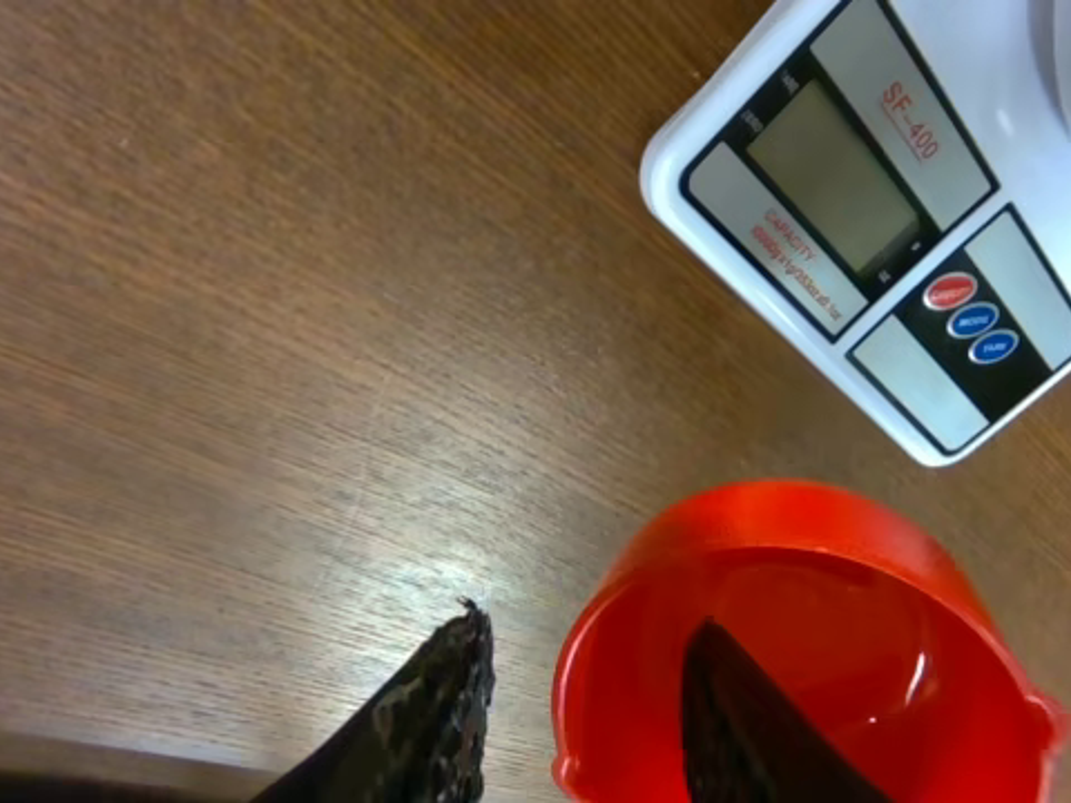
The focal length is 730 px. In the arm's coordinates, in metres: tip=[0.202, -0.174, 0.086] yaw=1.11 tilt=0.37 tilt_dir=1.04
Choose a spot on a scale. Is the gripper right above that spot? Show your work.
Scale: at (942, 170)
Going straight down, the gripper lands at: (591, 659)
Error right in the image ~ 0.118 m
Error up in the image ~ 0.044 m
Image right, in the arm's axes = (cos(yaw), sin(yaw)) = (cos(1.11), sin(1.11)) = (0.445, 0.896)
Image up, in the arm's axes = (-sin(yaw), cos(yaw)) = (-0.896, 0.445)
Move = error right * image right + error up * image up = 0.118 * (0.445, 0.896) + 0.044 * (-0.896, 0.445) = (0.013, 0.125) m
New position = tip + move = (0.202, -0.174) + (0.013, 0.125) = (0.215, -0.049) m
Length of the move = sqrt(0.013**2 + 0.125**2) = 0.126 m
Lined up (within 0.02 m)? 0.126 >= 0.02, so no
